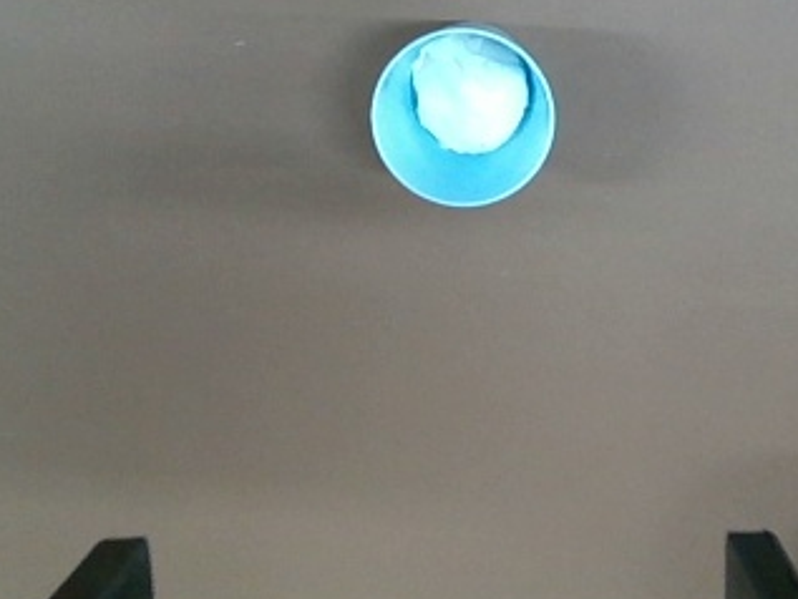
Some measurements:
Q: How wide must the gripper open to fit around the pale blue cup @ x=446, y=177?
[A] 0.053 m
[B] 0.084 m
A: [B] 0.084 m
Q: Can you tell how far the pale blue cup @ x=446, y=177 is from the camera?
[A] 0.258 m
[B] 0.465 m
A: [B] 0.465 m
